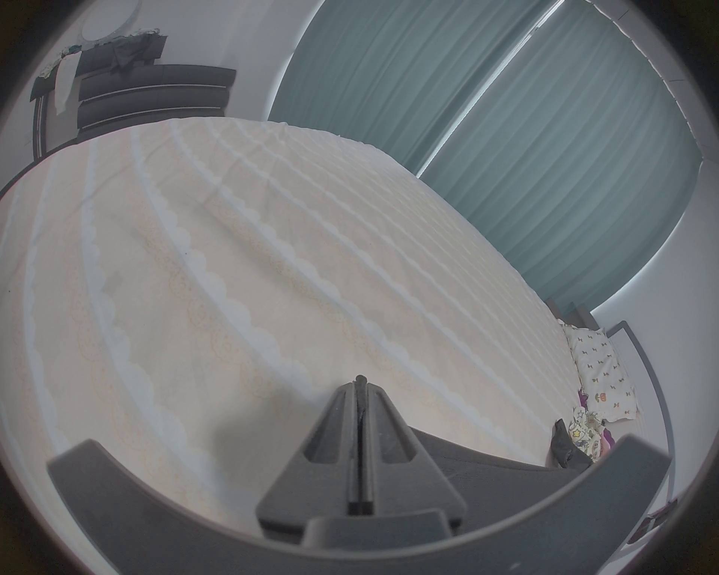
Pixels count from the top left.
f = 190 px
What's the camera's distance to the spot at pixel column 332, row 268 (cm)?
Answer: 19.4cm.
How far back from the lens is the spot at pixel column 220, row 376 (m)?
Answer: 0.093m.
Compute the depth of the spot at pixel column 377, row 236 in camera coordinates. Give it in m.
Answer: 0.283m.
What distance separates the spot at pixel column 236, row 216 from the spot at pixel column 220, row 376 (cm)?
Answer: 15.3cm.
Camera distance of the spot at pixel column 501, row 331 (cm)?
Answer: 32.0cm.
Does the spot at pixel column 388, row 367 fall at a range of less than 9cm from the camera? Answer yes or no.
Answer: No.
